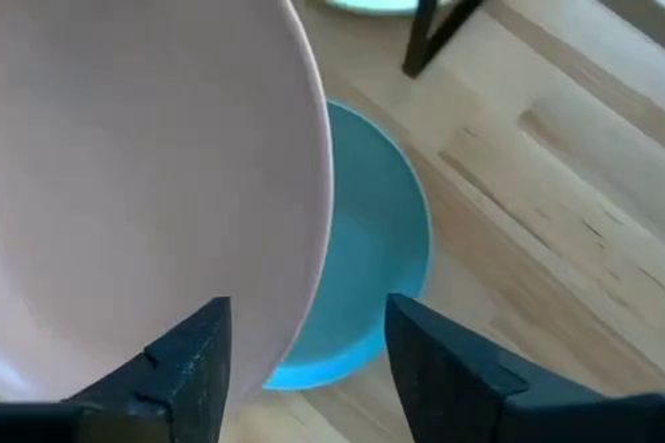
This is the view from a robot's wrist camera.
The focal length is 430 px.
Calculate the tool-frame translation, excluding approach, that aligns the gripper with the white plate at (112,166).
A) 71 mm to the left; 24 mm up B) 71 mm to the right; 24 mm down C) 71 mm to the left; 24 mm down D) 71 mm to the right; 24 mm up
A) 71 mm to the left; 24 mm up
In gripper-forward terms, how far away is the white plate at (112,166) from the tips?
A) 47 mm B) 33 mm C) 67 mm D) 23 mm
C) 67 mm
